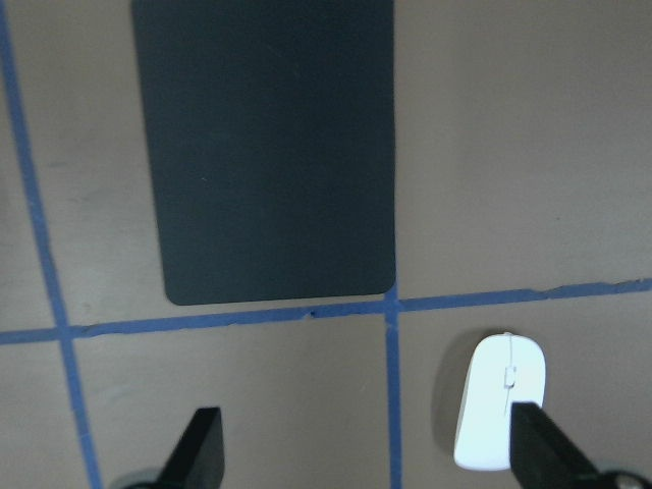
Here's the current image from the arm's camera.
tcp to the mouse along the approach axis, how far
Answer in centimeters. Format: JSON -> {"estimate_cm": 17.7}
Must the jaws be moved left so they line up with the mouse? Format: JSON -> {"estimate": false}
